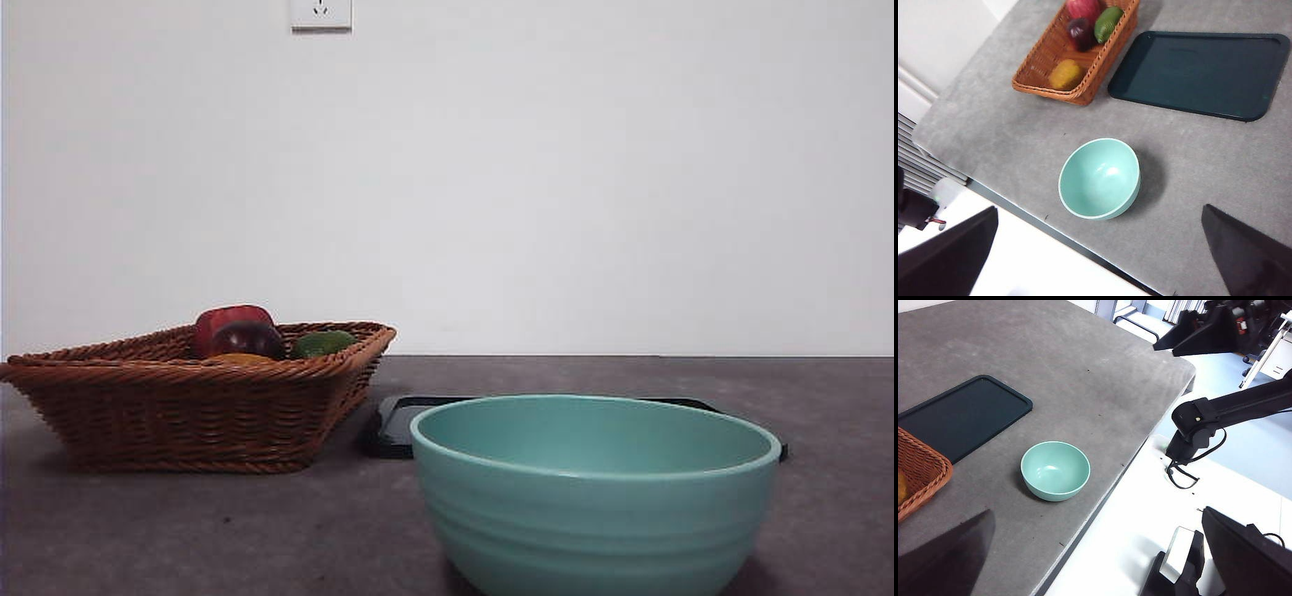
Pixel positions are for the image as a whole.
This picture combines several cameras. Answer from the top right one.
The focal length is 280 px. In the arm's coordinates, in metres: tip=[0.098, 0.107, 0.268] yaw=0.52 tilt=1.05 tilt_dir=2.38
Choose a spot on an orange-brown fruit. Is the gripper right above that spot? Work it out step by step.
Orange-brown fruit: pixel (1065, 74)
Spot straight below the gripper: (1201, 292)
Error right in the picture ≈ -0.163 m
Error up in the picture ≈ 0.364 m
Picture right, in the arm's axes = (cos(yaw), sin(yaw)) = (cos(0.52), sin(0.52)) = (0.868, 0.497)
Picture up, in the arm's axes = (-sin(yaw), cos(yaw)) = (-0.497, 0.868)
Move = error right × picture right + error up × picture up = -0.163 × (0.868, 0.497) + 0.364 × (-0.497, 0.868) = (-0.322, 0.235) m
Target = tip + move = (0.098, 0.107) + (-0.322, 0.235) = (-0.224, 0.342) m
Length of the move = √((-0.322)² + 0.235²) = 0.399 m
Lined up (within 0.02 m)? 0.399 ≥ 0.02, so no
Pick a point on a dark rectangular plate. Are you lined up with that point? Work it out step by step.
Dark rectangular plate: pixel (1199, 74)
Spot straight below the gripper: (1201, 292)
Error right in the picture ≈ 0.061 m
Error up in the picture ≈ 0.315 m
Picture right, in the arm's axes = (cos(yaw), sin(yaw)) = (cos(0.52), sin(0.52)) = (0.868, 0.497)
Picture up, in the arm's axes = (-sin(yaw), cos(yaw)) = (-0.497, 0.868)
Move = error right × picture right + error up × picture up = 0.061 × (0.868, 0.497) + 0.315 × (-0.497, 0.868) = (-0.104, 0.304) m
Target = tip + move = (0.098, 0.107) + (-0.104, 0.304) = (-0.006, 0.411) m
Length of the move = √((-0.104)² + 0.304²) = 0.321 m
Lined up (within 0.02 m)? 0.321 ≥ 0.02, so no
